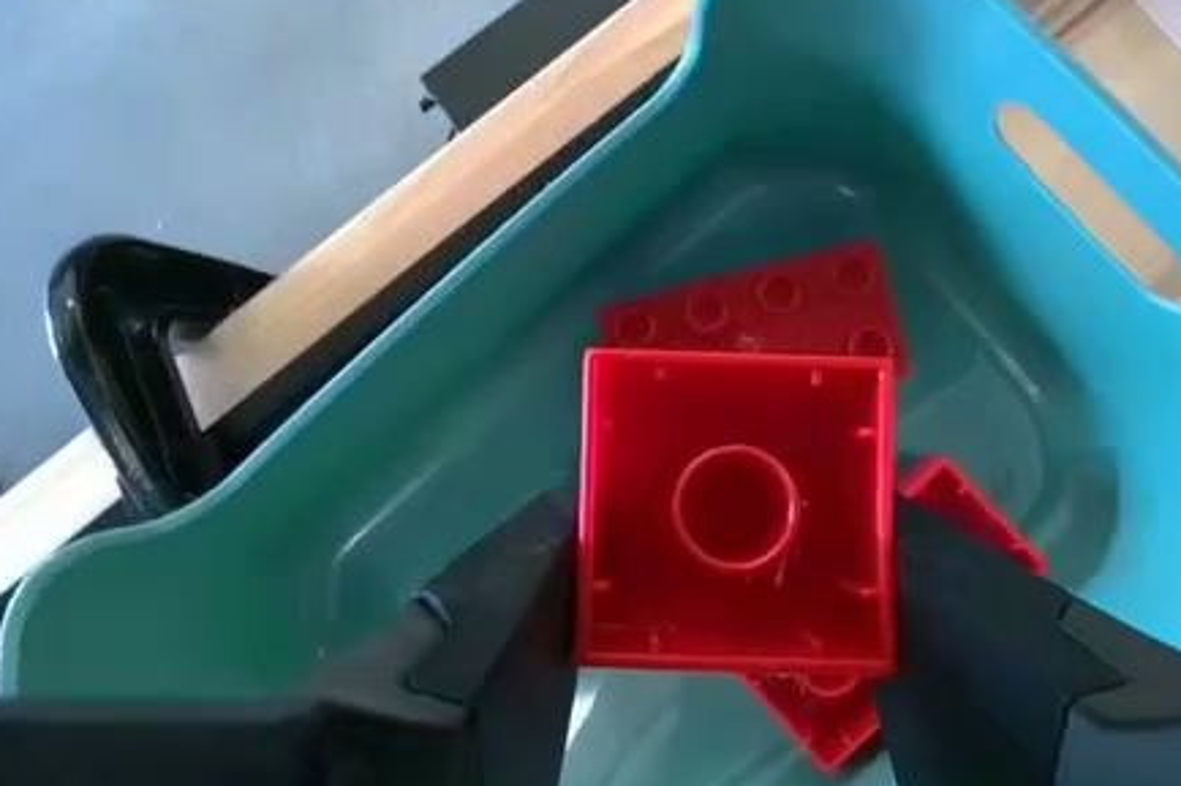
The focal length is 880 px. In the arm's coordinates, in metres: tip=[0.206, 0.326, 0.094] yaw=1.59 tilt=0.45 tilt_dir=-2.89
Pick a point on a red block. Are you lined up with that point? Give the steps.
Red block: pixel (738, 512)
Spot straight below the gripper: (724, 532)
Gap right in the image ≈ 0.002 m
Gap up in the image ≈ 0.003 m
Image right, in the arm's axes = (cos(yaw), sin(yaw)) = (cos(1.59), sin(1.59)) = (-0.019, 1.000)
Image up, in the arm's axes = (-sin(yaw), cos(yaw)) = (-1.000, -0.019)
Move = gap right × image right + gap up × image up = 0.002 × (-0.019, 1.000) + 0.003 × (-1.000, -0.019) = (-0.003, 0.002) m
Target = tip + move = (0.206, 0.326) + (-0.003, 0.002) = (0.203, 0.328) m
Length of the move = √((-0.003)² + 0.002²) = 0.004 m
Lined up (within 0.02 m)? 0.004 < 0.02, so yes
